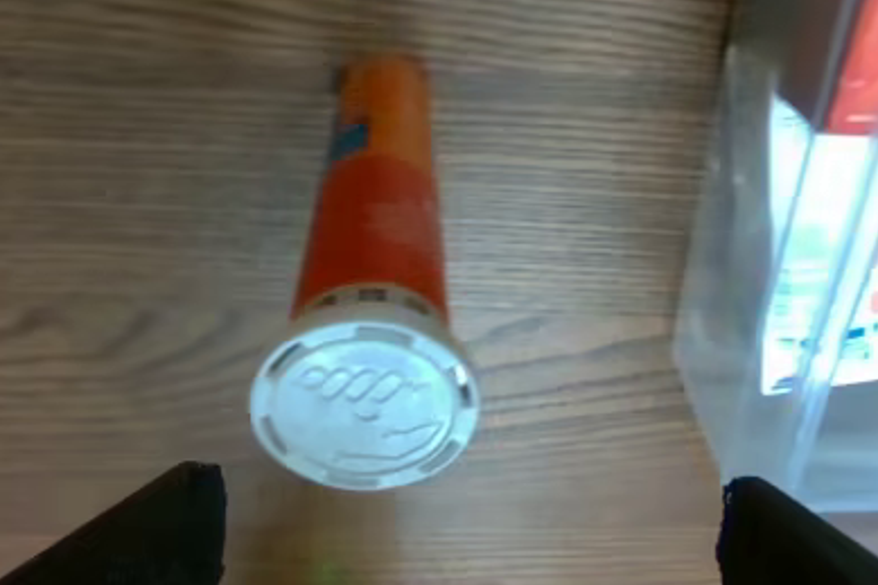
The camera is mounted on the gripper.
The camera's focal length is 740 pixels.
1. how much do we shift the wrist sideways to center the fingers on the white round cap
Left: 14 millimetres
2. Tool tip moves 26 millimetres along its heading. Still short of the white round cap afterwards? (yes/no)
No
